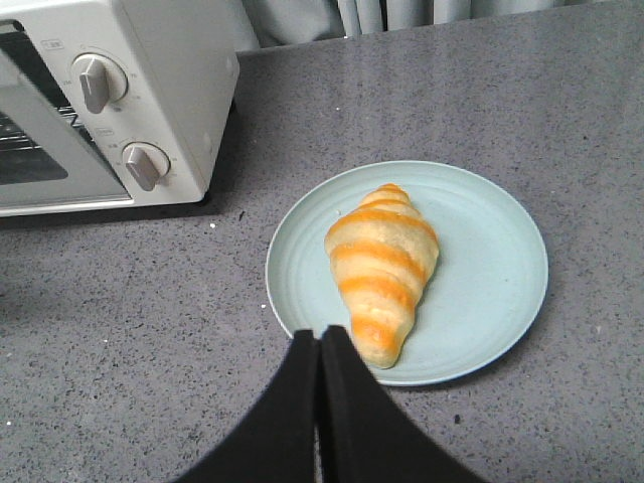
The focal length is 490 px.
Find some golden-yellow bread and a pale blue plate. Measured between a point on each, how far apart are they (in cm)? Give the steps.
Golden-yellow bread: pixel (380, 247), depth ≈ 33.7 cm
Pale blue plate: pixel (484, 296), depth ≈ 35.0 cm
Gap across the image ≈ 8.2 cm
Depth gap = 35.0 - 33.7 = 1.3 cm
Straight-line distance = sqrt(gap across the image^2 + depth gap^2) = sqrt(8.2^2 + 1.3^2) = 8.3 cm
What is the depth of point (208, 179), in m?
0.430
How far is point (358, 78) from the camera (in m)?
0.561
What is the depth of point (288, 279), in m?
0.380
